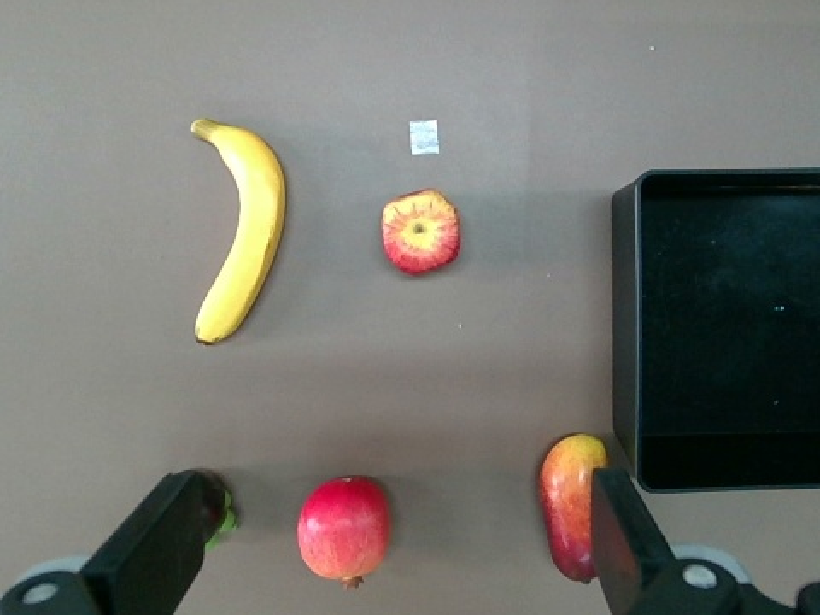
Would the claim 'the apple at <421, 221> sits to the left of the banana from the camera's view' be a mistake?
yes
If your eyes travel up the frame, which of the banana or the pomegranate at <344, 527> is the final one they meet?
the banana
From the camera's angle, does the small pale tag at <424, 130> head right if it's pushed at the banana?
no
